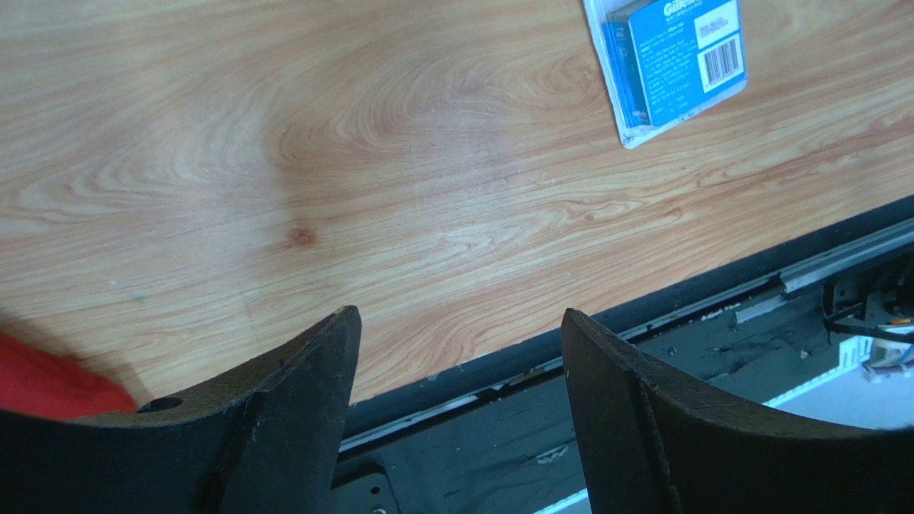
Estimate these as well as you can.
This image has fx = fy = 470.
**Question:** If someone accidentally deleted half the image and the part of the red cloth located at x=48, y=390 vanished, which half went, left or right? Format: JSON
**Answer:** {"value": "left"}

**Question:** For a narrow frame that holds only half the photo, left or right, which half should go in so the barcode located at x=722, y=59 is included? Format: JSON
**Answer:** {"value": "right"}

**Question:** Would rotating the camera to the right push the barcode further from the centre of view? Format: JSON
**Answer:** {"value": "no"}

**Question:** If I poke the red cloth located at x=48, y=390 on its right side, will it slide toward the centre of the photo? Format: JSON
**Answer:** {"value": "no"}

